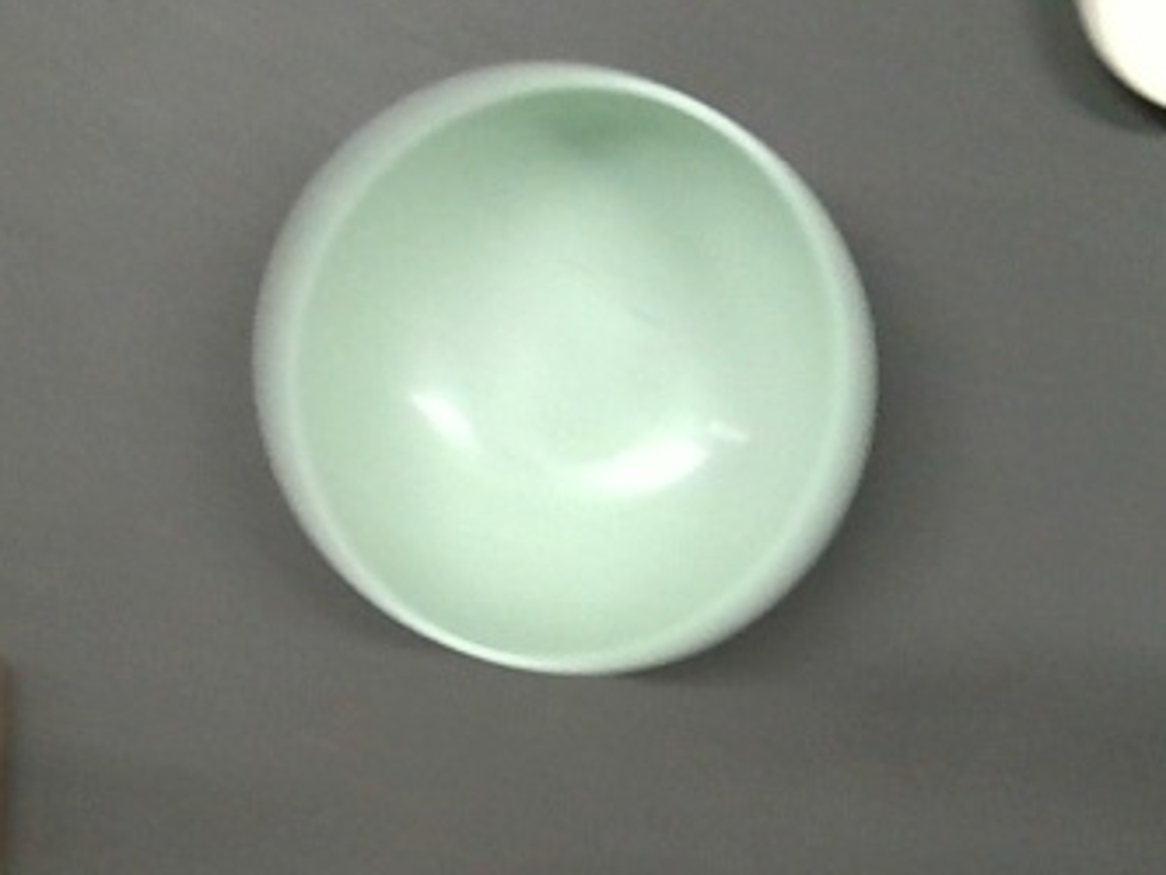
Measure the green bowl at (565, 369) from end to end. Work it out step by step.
Actual span ≈ 14.4 cm
Edge pixels: (253, 371), (877, 371)
Span in pixels = 877 − 253 = 624 px
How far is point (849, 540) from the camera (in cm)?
36.3
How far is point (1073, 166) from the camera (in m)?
0.334
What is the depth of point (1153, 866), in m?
0.373
